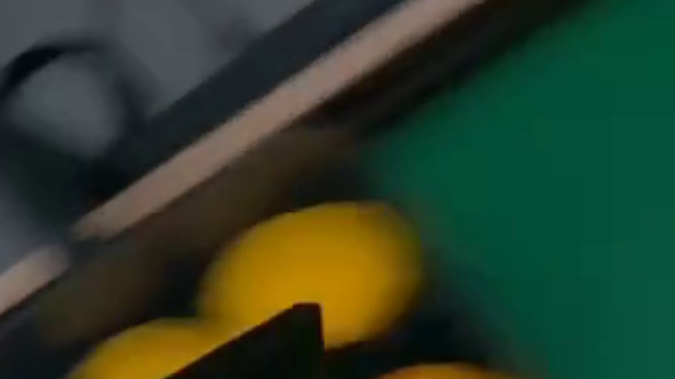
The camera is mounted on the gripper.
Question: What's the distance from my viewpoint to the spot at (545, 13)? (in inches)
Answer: Maybe 11 inches.

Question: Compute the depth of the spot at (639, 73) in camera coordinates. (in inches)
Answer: Somewhere near 10 inches.

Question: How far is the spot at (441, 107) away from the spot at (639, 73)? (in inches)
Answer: My estimate is 3 inches.

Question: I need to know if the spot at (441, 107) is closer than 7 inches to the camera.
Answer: No.

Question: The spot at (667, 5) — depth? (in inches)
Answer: It's roughly 11 inches from the lens.

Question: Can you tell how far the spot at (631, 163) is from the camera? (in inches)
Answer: 10 inches or so.

